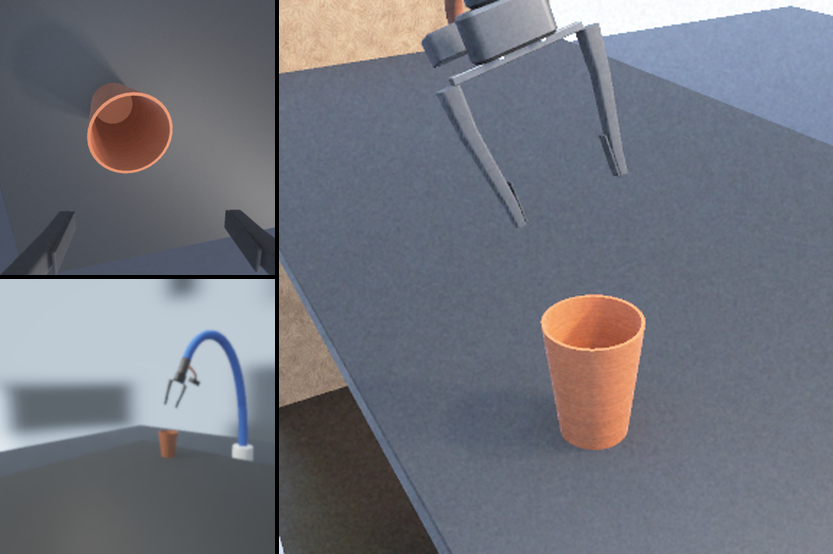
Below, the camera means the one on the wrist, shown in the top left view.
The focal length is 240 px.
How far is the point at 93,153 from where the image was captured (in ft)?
0.764

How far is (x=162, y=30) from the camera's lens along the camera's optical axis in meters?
0.312

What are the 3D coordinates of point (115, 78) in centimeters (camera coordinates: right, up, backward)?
(-2.9, 8.0, -32.2)

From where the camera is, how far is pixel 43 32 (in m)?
0.278

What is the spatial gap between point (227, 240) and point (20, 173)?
2009mm

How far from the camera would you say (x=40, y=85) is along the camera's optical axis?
30.0 cm

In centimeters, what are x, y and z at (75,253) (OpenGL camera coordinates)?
(-11.3, -21.2, -42.9)

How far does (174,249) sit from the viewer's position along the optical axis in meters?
1.827

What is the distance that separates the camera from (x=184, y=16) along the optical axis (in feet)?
1.025

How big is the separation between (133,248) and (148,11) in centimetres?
40.9

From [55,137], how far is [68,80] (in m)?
0.083

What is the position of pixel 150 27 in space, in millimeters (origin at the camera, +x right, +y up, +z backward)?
(17, 143, -307)

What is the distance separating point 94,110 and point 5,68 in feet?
0.470

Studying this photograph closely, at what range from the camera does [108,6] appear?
0.285 meters

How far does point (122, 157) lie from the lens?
27.1 cm

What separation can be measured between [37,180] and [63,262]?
182 mm

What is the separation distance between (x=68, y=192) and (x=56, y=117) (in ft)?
0.413

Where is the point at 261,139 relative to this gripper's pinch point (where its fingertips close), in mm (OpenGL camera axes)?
(217, 42, -304)

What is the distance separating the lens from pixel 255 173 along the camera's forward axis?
46.4 centimetres

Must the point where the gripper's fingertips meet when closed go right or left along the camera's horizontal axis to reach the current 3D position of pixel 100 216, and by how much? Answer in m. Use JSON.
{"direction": "left", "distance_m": 0.071}
